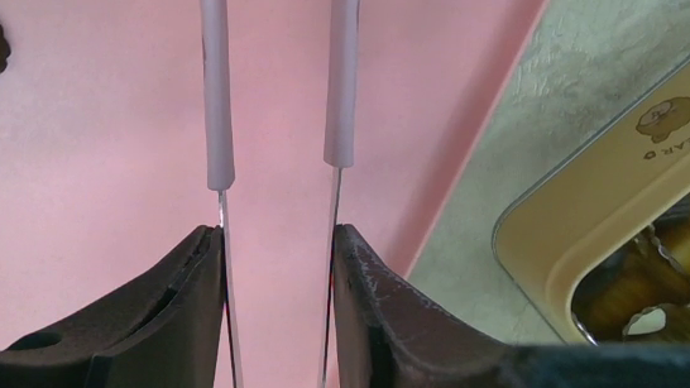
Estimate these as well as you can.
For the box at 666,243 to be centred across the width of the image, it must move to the left.
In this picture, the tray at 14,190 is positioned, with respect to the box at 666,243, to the left.
